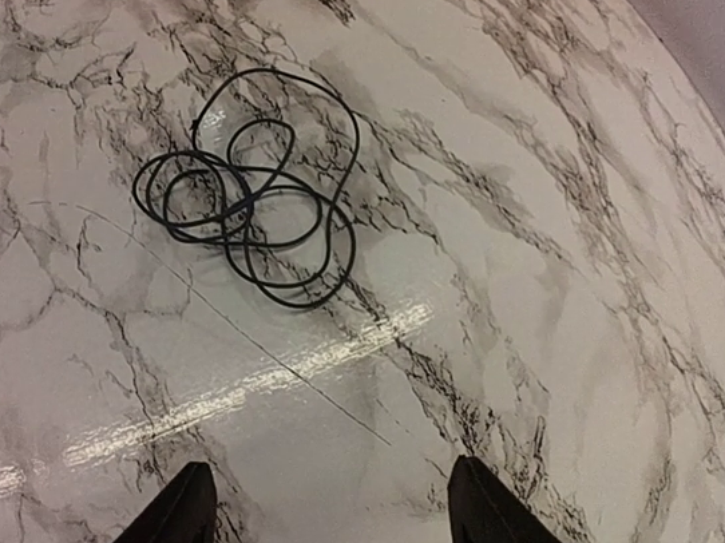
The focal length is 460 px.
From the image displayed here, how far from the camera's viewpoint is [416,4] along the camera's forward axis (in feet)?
0.93

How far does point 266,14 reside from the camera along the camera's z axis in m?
0.25

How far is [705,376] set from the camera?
0.25 m

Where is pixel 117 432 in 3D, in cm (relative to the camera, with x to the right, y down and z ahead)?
(-10.5, 7.1, 17.2)

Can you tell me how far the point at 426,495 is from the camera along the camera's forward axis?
0.19 m

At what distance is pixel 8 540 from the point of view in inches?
5.61

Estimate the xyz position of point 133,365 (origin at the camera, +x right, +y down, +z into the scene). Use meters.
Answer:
(-0.100, 0.042, 0.182)

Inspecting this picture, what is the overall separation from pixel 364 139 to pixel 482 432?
16.0 centimetres

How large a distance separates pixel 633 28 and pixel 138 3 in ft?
1.38

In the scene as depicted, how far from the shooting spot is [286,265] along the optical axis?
0.689 ft

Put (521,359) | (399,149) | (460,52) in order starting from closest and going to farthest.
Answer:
(521,359) < (399,149) < (460,52)

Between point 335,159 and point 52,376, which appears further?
point 335,159

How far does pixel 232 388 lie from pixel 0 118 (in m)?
0.20

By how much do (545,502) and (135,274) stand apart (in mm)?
227

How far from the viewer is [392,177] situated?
0.23 metres

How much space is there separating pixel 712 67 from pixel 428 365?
0.42 meters

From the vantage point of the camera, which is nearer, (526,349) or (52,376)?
(52,376)

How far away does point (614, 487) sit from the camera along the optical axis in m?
0.21

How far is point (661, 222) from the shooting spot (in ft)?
0.89

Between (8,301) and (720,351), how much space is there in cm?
43.0

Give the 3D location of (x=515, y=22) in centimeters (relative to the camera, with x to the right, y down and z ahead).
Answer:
(11.8, -18.5, 29.9)

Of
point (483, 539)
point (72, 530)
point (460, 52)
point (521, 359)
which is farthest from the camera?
point (460, 52)

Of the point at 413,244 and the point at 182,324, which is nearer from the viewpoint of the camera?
the point at 182,324
